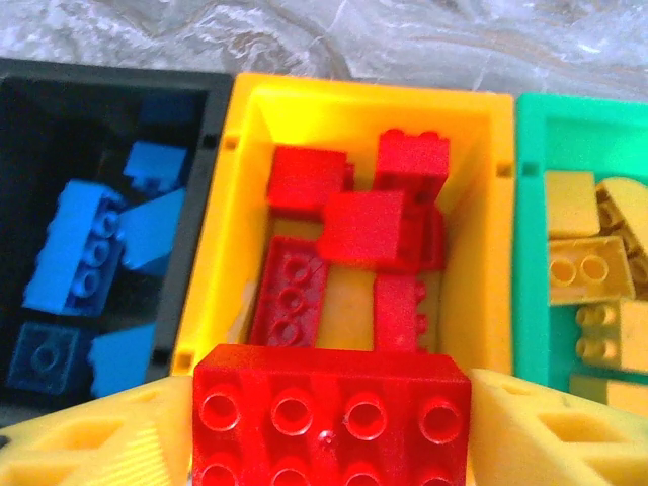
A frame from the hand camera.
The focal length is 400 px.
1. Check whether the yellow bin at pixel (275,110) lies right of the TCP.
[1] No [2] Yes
[1] No
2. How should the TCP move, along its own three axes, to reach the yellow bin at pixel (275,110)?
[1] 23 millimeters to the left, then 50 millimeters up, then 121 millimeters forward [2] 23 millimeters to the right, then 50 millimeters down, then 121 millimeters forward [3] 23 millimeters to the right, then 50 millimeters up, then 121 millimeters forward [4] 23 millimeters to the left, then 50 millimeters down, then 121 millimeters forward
[1] 23 millimeters to the left, then 50 millimeters up, then 121 millimeters forward
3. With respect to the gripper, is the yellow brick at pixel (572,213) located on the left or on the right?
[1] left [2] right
[2] right
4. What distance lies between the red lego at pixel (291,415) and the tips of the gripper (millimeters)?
12 millimeters.
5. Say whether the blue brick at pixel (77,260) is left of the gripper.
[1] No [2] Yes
[2] Yes
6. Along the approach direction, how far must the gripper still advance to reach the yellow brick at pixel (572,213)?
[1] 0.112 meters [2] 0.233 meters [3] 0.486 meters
[1] 0.112 meters
